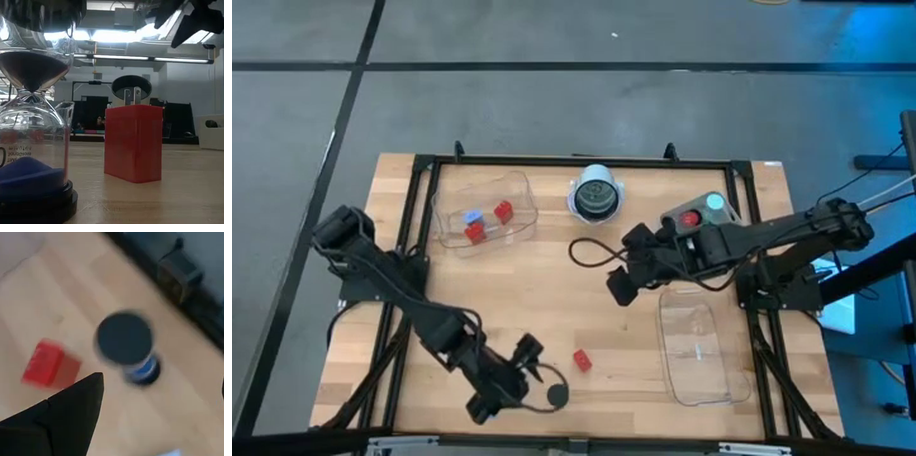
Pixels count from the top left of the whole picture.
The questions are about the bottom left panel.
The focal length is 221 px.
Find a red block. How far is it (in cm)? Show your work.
Position in the image: (50, 364)
Edges: (45, 386), (62, 347)
Apparent size = √((62 - 45)² + (386 - 347)²) = 43 px
Real size ≈ 4.2 cm
Depth = focal length · real size / apparent size = 221 · 4.2 / 43 = 21.6 cm
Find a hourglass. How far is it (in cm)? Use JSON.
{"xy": [125, 346], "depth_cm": 16.4}
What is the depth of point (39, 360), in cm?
21.8
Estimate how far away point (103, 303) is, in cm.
29.6
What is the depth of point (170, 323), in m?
0.273
